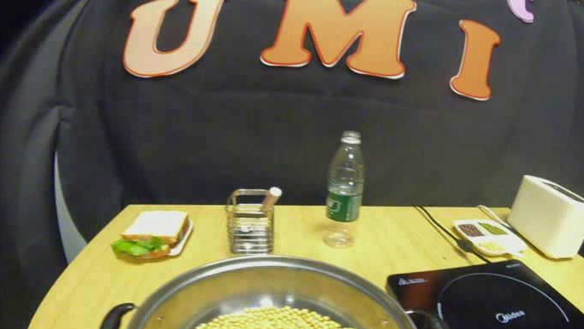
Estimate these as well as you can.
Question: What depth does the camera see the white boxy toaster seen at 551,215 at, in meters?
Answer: 0.375 meters.

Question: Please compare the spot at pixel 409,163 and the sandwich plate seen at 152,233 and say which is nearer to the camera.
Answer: The sandwich plate seen at 152,233.

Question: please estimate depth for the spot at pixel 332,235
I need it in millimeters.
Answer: 477 millimeters.

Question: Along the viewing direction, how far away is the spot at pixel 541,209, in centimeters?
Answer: 41.2 centimeters.

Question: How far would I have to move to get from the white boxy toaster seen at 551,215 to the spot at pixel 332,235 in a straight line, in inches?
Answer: 19.1 inches.

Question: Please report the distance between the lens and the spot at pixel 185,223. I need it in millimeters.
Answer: 491 millimeters.

